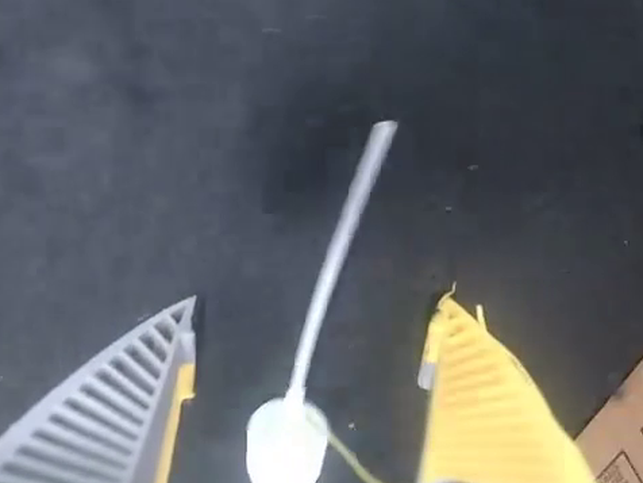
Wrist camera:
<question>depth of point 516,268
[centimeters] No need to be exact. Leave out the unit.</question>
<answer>17</answer>
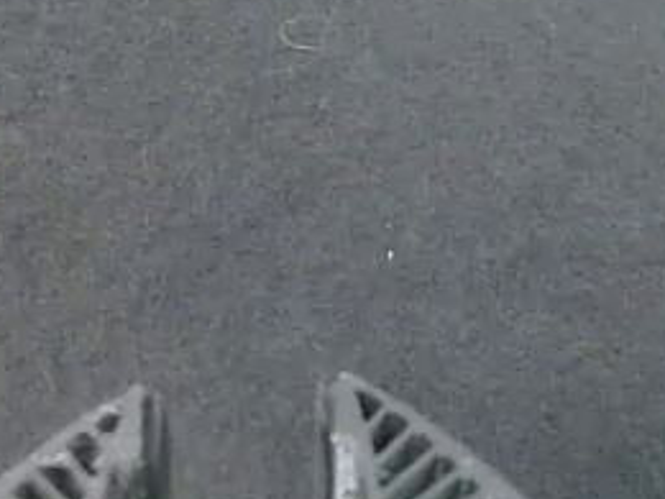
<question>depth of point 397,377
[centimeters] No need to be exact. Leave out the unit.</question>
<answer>22</answer>
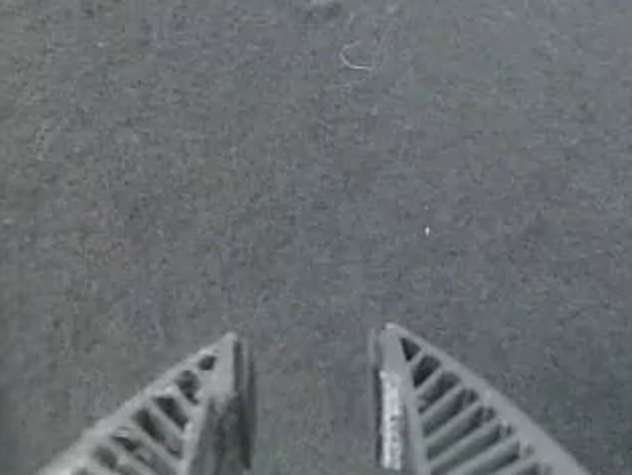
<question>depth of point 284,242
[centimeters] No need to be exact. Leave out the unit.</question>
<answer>23</answer>
